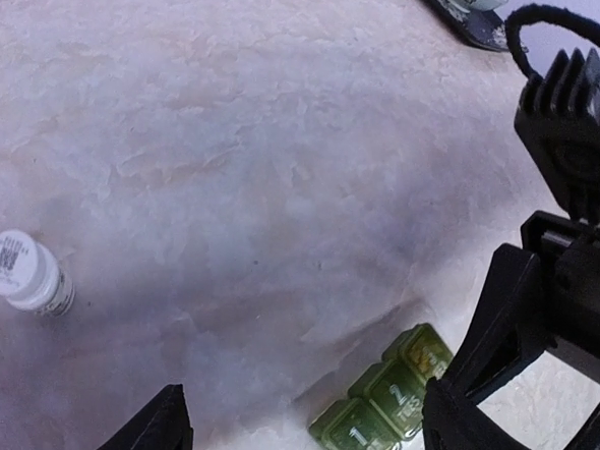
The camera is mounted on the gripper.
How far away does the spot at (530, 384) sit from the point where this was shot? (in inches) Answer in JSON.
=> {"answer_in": 8.9}
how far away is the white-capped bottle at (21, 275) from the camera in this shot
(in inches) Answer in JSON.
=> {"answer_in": 4.1}
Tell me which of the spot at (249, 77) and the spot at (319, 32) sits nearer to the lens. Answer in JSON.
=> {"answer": "spot at (249, 77)"}
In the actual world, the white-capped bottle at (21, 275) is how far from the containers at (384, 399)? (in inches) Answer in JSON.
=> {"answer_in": 6.6}
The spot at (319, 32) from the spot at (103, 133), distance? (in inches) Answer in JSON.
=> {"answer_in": 8.4}
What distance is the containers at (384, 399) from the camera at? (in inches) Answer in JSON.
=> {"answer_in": 6.2}
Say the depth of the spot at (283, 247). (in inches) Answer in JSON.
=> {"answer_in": 7.9}
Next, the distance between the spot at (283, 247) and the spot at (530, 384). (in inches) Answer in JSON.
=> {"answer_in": 8.9}
